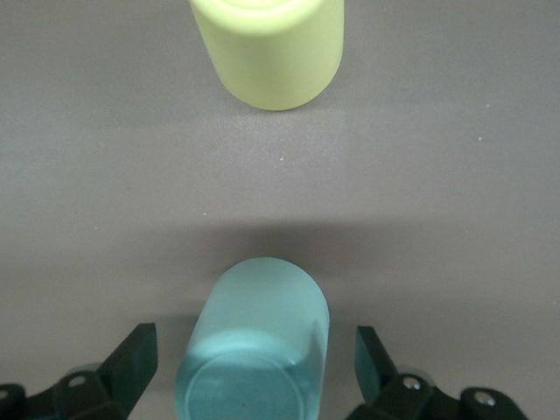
tool tip to the mint cup at pixel <255, 342>: 4cm
